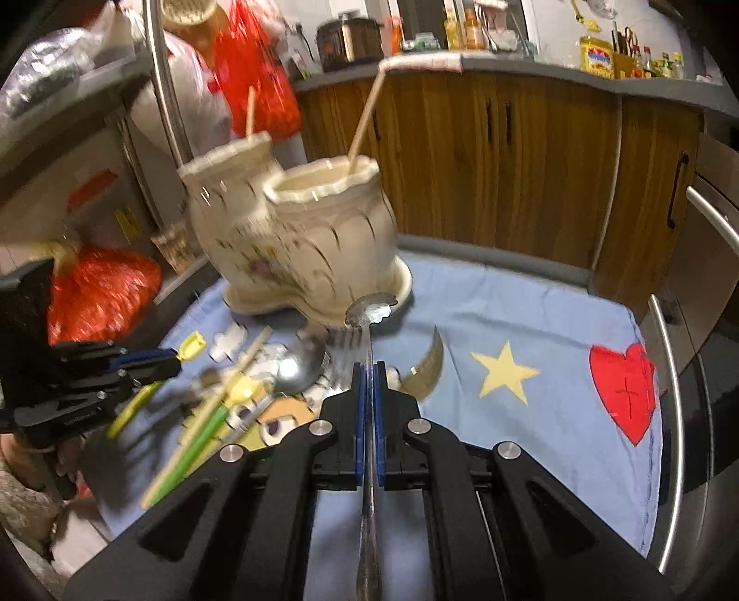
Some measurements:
The direct distance between pixel (558, 135) and the green-and-yellow utensil at (203, 422) works out to 100.6 cm.
The loose chopstick at (245, 365) and the holder at (300, 231) sit about 12.1 cm from each other.
From the camera's viewpoint, the closer of the green-and-yellow utensil at (203, 422) and the cloth at (531, 315) is the green-and-yellow utensil.
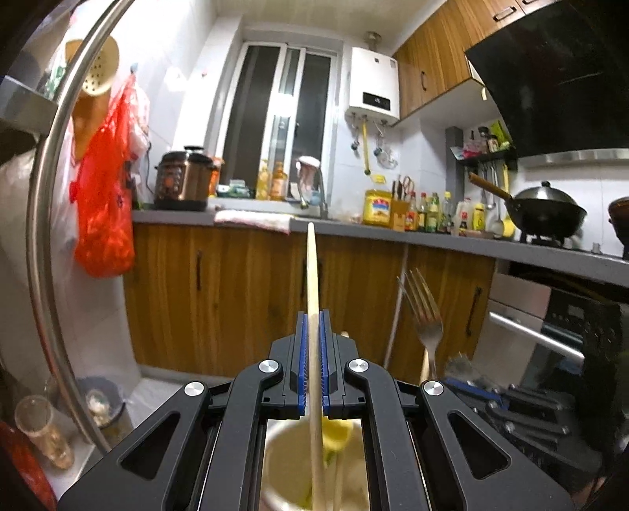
The direct distance between pixel (436, 218) and pixel (476, 250) works out to 70.7 cm.
Pixel (278, 113) and pixel (193, 113) sit about 60.8 cm from each other.
From the camera's viewpoint, the closer of pixel (328, 61) and pixel (436, 218) is pixel (436, 218).
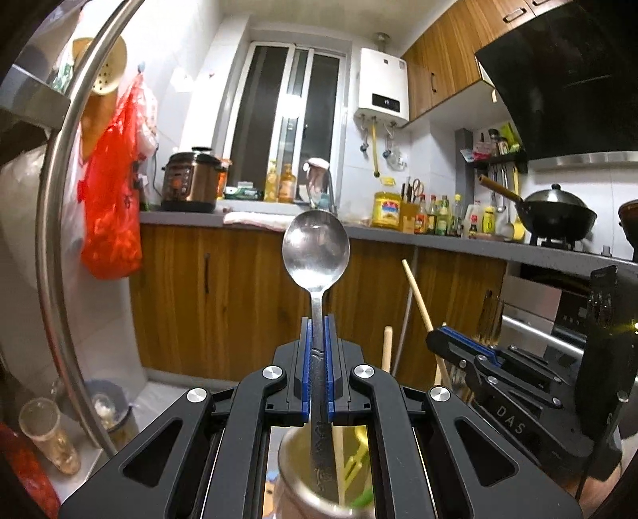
The direct distance between the metal spoon at (316, 250) and pixel (422, 280) works out to 88.7 cm.
Pixel (213, 115) and pixel (389, 110) sit about 105.2 cm from each other.
From the camera's viewpoint, the closer of pixel (130, 164) and the kitchen counter at (397, 236) is pixel (130, 164).
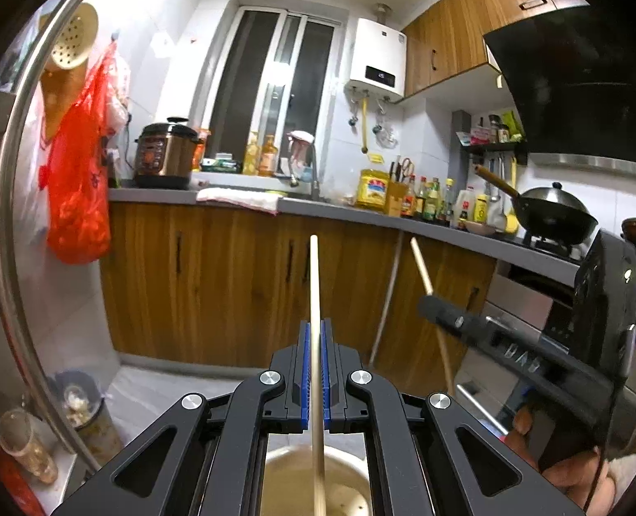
The direct distance between pixel (132, 201) and pixel (310, 101) works out to 126.2 cm.
The pressure cooker at (164, 158) and the wooden cabinets at (234, 290) sit about 57.5 cm from each other.
From the camera's viewpoint, the closer of pixel (377, 279) and the wooden cabinets at (234, 290) is the wooden cabinets at (234, 290).
